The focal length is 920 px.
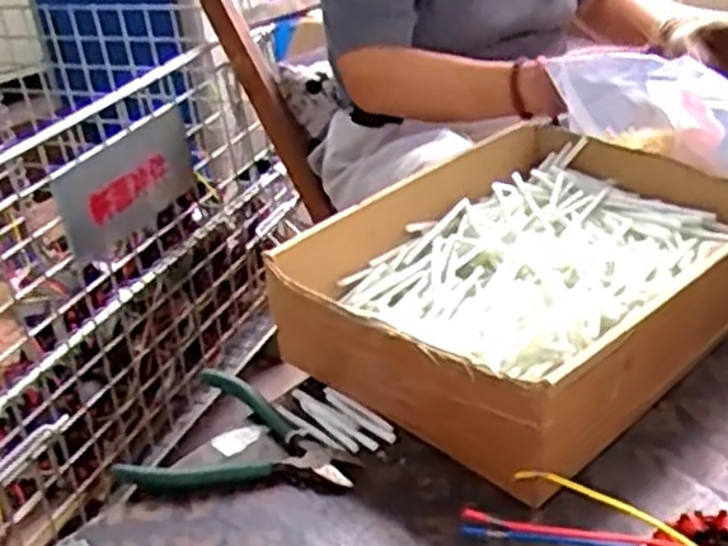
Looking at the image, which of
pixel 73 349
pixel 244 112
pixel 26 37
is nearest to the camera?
pixel 73 349

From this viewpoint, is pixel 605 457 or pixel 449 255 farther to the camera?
pixel 449 255

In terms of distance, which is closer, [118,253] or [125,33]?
[118,253]

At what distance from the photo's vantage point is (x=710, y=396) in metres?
0.622

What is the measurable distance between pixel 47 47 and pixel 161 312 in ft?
2.049

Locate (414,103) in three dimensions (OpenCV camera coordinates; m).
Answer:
(0.061, -0.202, 1.098)

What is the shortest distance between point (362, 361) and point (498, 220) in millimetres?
185

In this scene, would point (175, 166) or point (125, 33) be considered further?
point (125, 33)

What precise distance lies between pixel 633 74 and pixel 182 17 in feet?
3.097

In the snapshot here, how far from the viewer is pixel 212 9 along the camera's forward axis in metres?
1.229

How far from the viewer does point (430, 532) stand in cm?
53.3

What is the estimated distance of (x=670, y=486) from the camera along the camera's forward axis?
1.796ft

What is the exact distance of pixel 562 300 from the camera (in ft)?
1.944

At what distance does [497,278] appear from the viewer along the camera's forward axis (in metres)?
0.659

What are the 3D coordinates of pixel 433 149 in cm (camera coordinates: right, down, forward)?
(6.9, -12.3, 91.5)

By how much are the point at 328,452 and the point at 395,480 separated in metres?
0.047

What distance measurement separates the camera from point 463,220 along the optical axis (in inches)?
28.82

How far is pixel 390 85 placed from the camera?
1075 millimetres

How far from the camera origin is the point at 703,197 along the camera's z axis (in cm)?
71.5

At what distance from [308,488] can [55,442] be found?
663mm

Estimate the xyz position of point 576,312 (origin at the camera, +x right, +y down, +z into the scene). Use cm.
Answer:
(13.4, 2.5, 57.9)

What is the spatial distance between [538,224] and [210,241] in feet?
2.278

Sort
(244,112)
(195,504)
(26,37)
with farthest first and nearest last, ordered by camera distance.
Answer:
1. (26,37)
2. (244,112)
3. (195,504)
